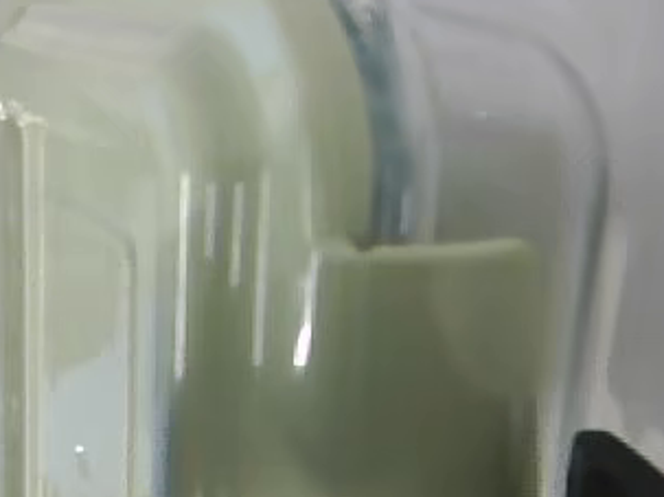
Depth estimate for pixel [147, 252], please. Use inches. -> 4.9 inches.
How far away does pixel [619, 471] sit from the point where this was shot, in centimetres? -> 10.6 centimetres.
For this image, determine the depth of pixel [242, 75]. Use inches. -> 4.3 inches.
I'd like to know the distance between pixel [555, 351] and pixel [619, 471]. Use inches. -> 2.2 inches.
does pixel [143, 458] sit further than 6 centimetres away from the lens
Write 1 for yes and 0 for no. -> 1
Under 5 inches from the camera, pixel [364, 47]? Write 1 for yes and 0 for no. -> 1
